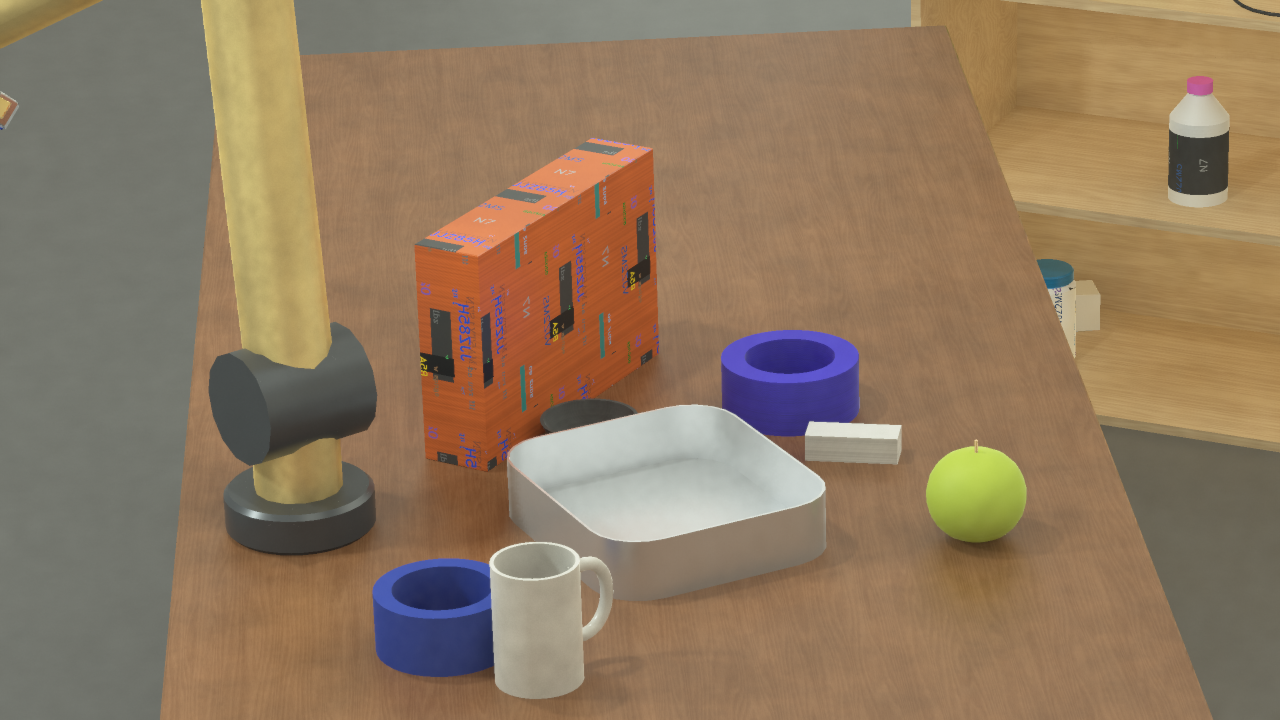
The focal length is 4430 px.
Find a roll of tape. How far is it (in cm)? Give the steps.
Pixel: (435, 618)
Endpoints: (374, 620), (491, 615)
Apparent span = √((491 - 374)² + (620 - 615)²) = 117 px
True span ≈ 8.9 cm
Depth = focal length × true span / apparent span = 4430 × 8.9 / 117 = 337.0 cm
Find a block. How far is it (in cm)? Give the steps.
Pixel: (853, 443)
Endpoints: (805, 441), (900, 444)
Apparent span = √((900 - 805)² + (444 - 441)²) = 95 px
True span ≈ 7.8 cm
Depth = focal length × true span / apparent span = 4430 × 7.8 / 95 = 363.7 cm
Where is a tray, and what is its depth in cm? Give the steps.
Pixel: (669, 500)
Endpoints: (527, 534), (809, 469)
Apparent span = √((809 - 527)² + (534 - 469)²) = 289 px
True span ≈ 22.9 cm
Depth = focal length × true span / apparent span = 4430 × 22.9 / 289 = 351.0 cm
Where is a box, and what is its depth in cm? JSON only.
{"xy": [536, 301], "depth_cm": 364.8}
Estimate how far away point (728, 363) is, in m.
3.701
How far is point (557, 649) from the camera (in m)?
3.238
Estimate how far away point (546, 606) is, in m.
3.222
